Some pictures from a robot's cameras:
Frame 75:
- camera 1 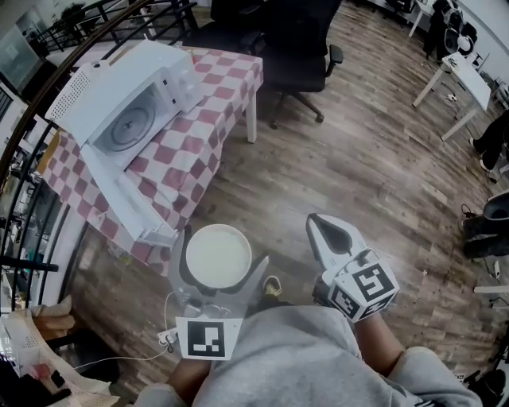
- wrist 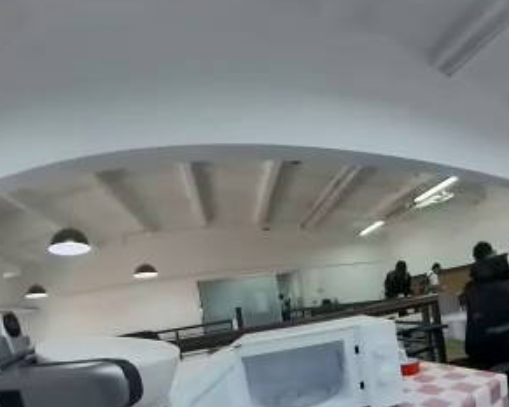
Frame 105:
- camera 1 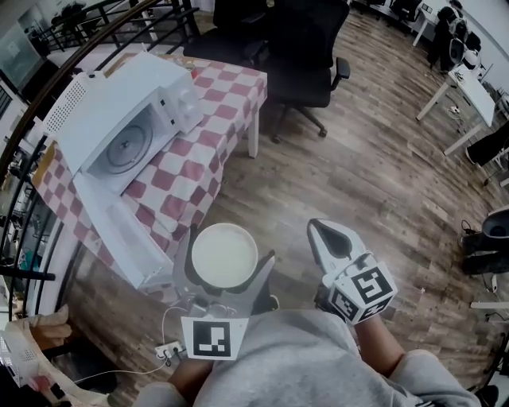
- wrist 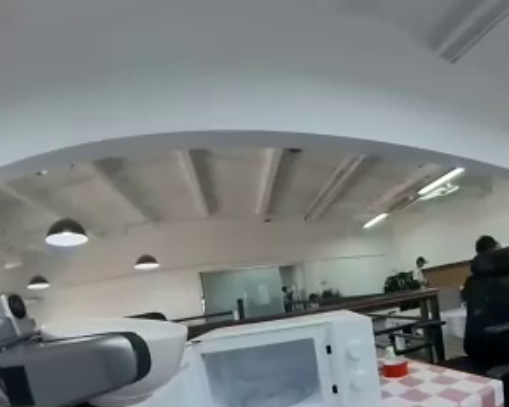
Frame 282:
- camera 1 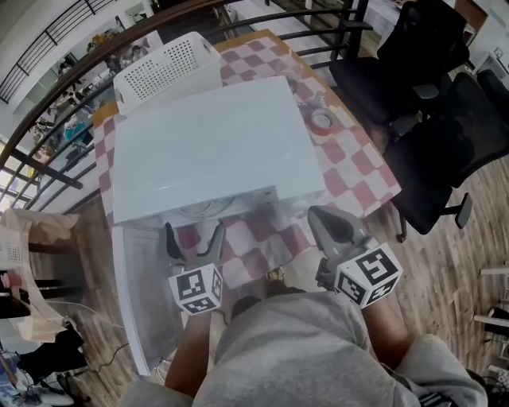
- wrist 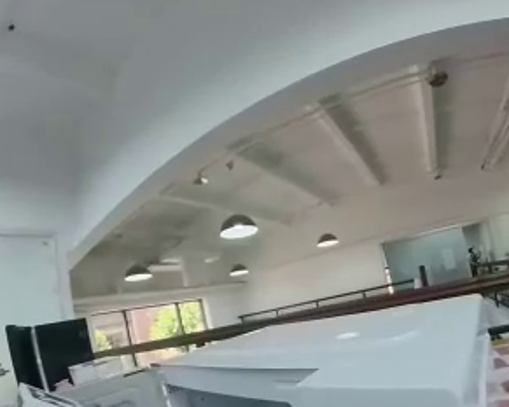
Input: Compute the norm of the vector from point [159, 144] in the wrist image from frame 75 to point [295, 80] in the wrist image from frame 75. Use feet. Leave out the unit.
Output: 3.5
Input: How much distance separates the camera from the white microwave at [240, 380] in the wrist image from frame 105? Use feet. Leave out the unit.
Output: 2.4
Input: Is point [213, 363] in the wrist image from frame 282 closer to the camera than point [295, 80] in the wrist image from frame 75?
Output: yes
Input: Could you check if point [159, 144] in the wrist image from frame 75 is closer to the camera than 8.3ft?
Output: yes
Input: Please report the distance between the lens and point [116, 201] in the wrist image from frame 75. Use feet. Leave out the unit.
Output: 16.9
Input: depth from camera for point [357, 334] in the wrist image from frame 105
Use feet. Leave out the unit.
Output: 1.7
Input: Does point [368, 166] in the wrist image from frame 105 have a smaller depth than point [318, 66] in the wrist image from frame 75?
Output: no
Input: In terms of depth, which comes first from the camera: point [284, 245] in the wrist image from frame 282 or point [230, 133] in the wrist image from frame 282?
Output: point [230, 133] in the wrist image from frame 282
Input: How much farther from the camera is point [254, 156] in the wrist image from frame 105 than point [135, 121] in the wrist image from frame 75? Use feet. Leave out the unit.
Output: 10.4
